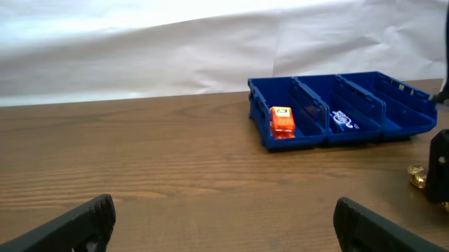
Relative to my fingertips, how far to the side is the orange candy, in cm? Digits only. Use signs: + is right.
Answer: +9.3
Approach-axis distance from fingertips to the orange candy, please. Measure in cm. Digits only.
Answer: 29.5
